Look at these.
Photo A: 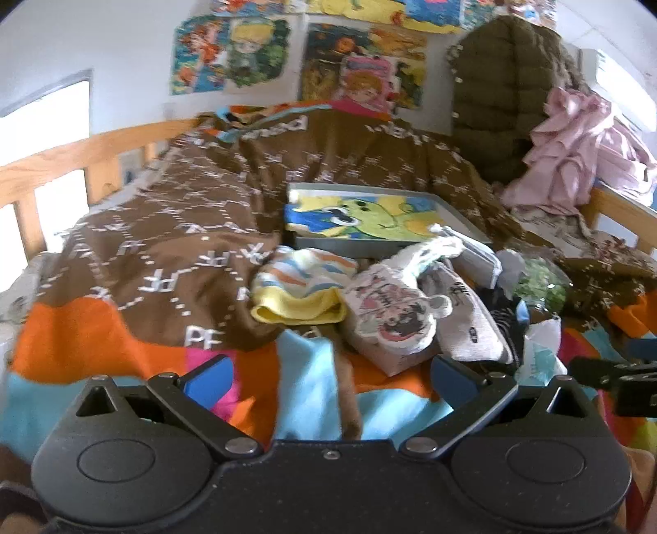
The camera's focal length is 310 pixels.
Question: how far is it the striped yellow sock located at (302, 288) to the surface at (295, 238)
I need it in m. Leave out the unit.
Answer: 0.150

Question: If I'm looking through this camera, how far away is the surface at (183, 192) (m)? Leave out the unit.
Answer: 0.474

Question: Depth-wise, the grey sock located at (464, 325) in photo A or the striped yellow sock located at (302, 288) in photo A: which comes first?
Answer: grey sock

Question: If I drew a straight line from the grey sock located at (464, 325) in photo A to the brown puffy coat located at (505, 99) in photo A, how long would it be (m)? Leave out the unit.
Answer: 0.926

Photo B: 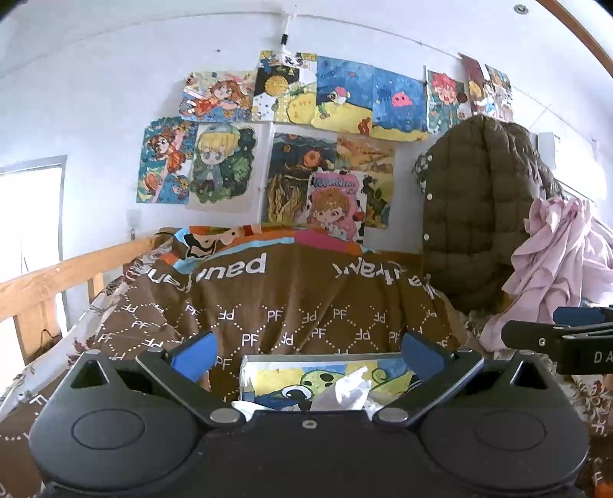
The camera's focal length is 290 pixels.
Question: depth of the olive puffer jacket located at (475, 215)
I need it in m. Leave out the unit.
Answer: 0.778

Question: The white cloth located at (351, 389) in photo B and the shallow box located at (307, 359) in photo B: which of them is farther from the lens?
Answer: shallow box

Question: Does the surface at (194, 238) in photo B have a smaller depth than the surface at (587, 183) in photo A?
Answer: No

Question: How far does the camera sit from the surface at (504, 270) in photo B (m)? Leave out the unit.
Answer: 0.685

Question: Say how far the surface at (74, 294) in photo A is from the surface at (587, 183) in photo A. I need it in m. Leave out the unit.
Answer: 0.928

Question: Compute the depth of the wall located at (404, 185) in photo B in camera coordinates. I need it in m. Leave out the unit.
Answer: 1.169

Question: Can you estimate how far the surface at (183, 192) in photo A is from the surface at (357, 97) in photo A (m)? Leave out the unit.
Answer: 0.954

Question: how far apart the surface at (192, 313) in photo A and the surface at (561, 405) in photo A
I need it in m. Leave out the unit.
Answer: 0.270

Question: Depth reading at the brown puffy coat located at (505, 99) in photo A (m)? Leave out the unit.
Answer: 0.750

